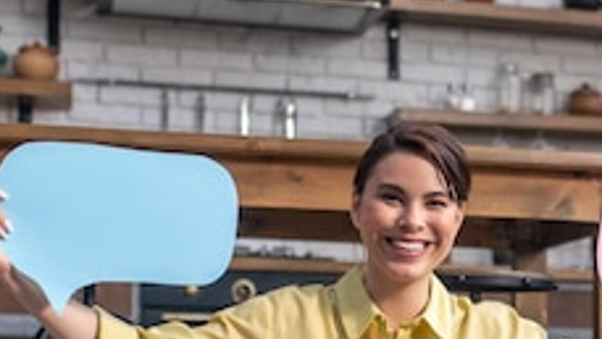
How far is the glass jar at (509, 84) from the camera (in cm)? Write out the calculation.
Edges: (508, 62), (507, 112)
Actual size ≈ 16.9 cm
Size in the image = √((508 − 507)² + (112 − 62)²) = 50 px
Focal length ≈ 1560 px
Depth = focal length × actual size ÷ size in the image = 1560 × 16.9 ÷ 50 = 527.3 cm
